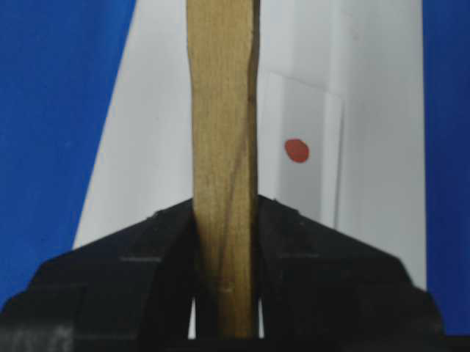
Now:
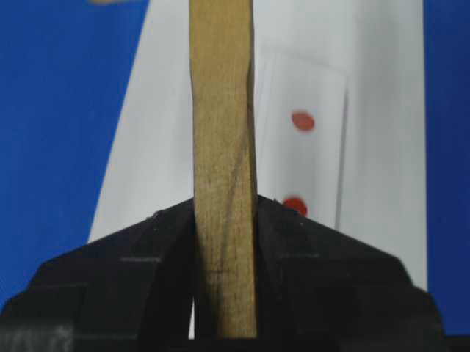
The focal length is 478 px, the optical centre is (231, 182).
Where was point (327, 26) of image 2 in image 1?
[324, 42]
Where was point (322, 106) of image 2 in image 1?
[318, 132]
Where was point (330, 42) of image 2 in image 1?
[327, 60]
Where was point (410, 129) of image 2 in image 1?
[409, 154]
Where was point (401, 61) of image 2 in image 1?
[400, 80]
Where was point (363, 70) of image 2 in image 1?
[361, 91]
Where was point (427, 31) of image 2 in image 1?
[427, 48]
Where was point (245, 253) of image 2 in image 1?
moved
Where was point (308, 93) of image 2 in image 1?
[303, 118]
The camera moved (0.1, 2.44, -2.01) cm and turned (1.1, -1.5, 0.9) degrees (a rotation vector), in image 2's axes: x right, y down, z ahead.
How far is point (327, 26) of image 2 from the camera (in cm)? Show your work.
Match in image 1: (324, 42)
Lens distortion: small
Corrected for the turn = (324, 42) rotated by (-1.1, 1.5, -0.9) degrees = (334, 50)
Disparity in y = 50 - 26 = 24 px
Pixels from centre = 50 - 182 = -132 px
Depth = (focal length * move down - pixels from centre * move ahead) / disparity = (478 * 2.44 - (-132) * (-2.01)) / 24 = (1166.32 - 265.32) / 24 = 901 / 24 = 37.5 cm
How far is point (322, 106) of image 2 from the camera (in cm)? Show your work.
Match in image 1: (318, 132)
Lens distortion: small
Corrected for the turn = (318, 132) rotated by (-1.1, 1.5, -0.9) degrees = (330, 140)
Disparity in y = 140 - 106 = 34 px
Pixels from centre = 140 - 182 = -42 px
Depth = (focal length * move down - pixels from centre * move ahead) / disparity = (478 * 2.44 - (-42) * (-2.01)) / 34 = (1166.32 - 84.42) / 34 = 1081.9 / 34 = 31.8 cm
